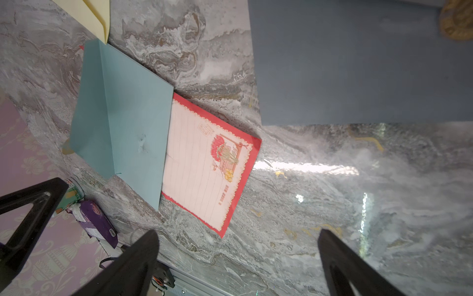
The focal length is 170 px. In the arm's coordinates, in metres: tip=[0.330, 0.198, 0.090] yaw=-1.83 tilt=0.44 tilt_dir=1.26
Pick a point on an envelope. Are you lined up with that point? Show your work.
Envelope: pixel (122, 113)
Spot straight below the gripper: (273, 167)
Error right in the picture ≈ -0.216 m
Error up in the picture ≈ 0.023 m
Picture right, in the arm's axes = (cos(yaw), sin(yaw)) = (cos(-1.83), sin(-1.83)) = (-0.256, -0.967)
Picture up, in the arm's axes = (-sin(yaw), cos(yaw)) = (0.967, -0.256)
Move = error right * picture right + error up * picture up = -0.216 * (-0.256, -0.967) + 0.023 * (0.967, -0.256) = (0.078, 0.203) m
New position = tip + move = (0.330, 0.198) + (0.078, 0.203) = (0.408, 0.401) m
Length of the move = sqrt(0.078^2 + 0.203^2) = 0.217 m
Lined up (within 0.02 m)? 0.217 >= 0.02, so no
